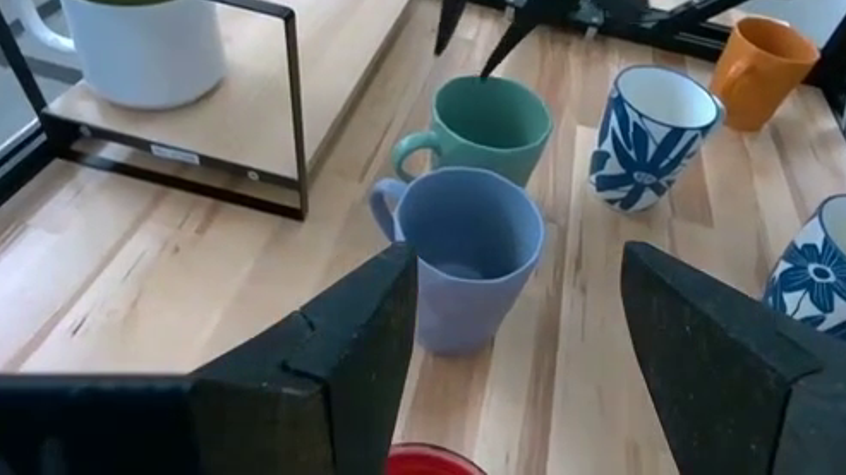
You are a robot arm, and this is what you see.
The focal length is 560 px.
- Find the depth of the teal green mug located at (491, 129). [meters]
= 0.454
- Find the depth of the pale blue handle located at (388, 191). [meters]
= 0.354
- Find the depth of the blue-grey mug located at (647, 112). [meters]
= 0.463
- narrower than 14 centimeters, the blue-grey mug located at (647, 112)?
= yes
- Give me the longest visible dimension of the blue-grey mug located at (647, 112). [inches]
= 4.9
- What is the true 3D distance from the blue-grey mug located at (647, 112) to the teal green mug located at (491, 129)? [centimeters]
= 13.2
